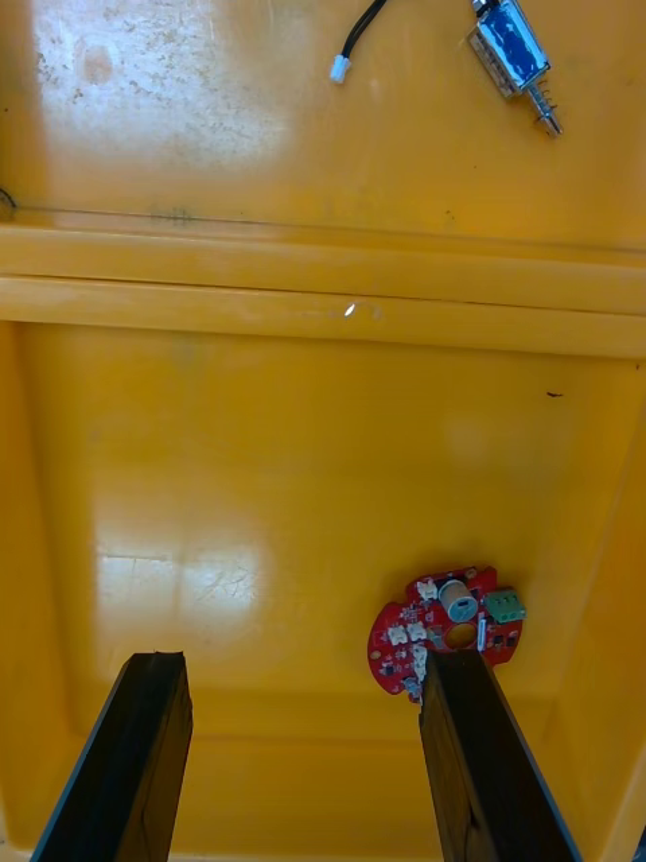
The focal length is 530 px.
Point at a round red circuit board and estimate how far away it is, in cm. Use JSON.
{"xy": [460, 609], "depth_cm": 26.5}
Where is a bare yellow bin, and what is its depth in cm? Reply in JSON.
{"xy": [241, 354], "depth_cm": 24.5}
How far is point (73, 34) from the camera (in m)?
0.20
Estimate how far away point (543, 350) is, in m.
0.18
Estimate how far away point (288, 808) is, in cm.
30.0
